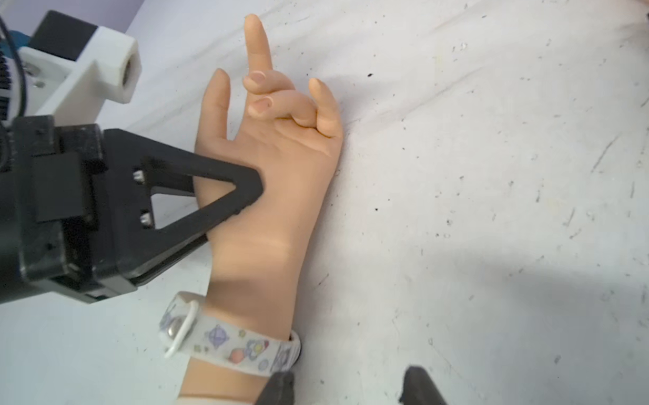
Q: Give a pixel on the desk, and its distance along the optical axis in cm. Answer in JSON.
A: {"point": [501, 206], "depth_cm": 17.3}
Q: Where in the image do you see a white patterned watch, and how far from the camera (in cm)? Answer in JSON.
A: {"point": [239, 347], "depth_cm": 16.4}
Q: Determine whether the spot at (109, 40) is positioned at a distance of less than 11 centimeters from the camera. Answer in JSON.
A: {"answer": false}
